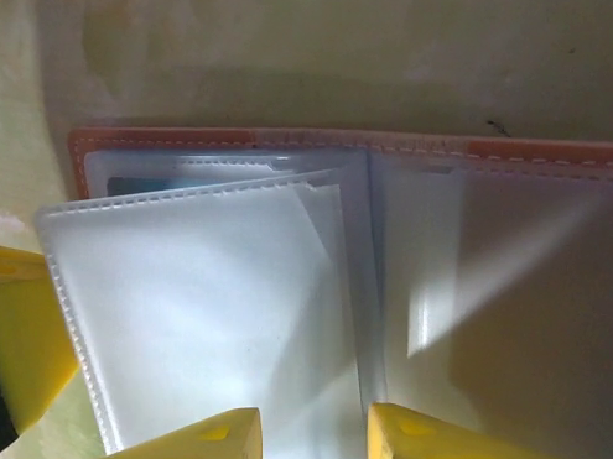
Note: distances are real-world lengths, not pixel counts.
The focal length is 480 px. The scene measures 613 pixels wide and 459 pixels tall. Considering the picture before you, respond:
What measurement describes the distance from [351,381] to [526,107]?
0.062 metres

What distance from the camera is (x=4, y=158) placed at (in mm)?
144

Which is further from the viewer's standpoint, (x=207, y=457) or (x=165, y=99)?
(x=165, y=99)

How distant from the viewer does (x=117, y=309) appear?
109 mm

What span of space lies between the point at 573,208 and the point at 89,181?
11.2cm

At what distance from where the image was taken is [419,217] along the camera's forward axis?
3.41 inches

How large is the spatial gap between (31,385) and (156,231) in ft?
0.145

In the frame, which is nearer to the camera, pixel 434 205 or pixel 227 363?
pixel 434 205

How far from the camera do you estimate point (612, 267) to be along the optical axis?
0.075m

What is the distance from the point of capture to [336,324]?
9.7 cm

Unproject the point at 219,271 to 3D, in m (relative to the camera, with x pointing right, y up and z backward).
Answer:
(-0.018, -0.009, -0.099)

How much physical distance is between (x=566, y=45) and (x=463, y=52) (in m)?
0.015

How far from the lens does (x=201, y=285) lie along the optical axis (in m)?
0.102

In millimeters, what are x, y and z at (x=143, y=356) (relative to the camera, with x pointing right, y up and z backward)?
(-38, -30, -112)

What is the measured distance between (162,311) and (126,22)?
6.5 centimetres

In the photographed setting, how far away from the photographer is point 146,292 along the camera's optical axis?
0.346ft

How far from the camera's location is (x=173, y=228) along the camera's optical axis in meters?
0.098

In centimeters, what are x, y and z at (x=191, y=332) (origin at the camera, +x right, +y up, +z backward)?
(-2.6, -2.3, -10.7)

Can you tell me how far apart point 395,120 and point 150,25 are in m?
0.059

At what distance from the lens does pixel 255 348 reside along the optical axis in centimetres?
10.3

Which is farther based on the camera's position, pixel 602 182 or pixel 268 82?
pixel 268 82
